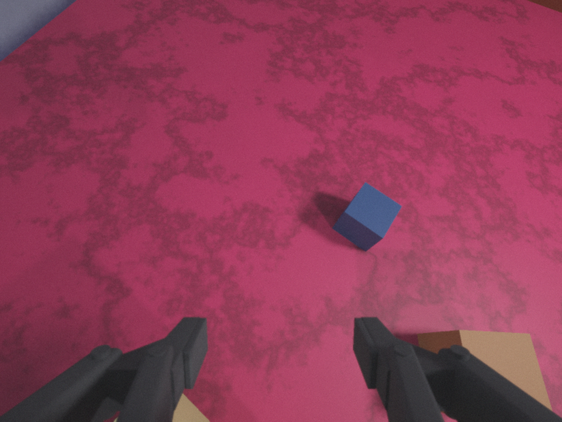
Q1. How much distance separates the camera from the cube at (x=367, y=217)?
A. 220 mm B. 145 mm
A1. A

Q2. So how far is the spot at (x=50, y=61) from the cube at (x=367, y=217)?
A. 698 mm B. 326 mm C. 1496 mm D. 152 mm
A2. B

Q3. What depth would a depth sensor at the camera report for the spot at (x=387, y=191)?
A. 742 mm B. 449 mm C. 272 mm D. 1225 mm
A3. C

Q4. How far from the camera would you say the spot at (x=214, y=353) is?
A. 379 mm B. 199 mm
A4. B

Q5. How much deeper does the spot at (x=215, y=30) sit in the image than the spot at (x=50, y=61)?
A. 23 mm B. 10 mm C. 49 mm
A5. C

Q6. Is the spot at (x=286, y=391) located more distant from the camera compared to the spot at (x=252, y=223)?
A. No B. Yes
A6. A

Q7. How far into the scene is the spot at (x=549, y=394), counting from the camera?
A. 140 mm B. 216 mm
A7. B

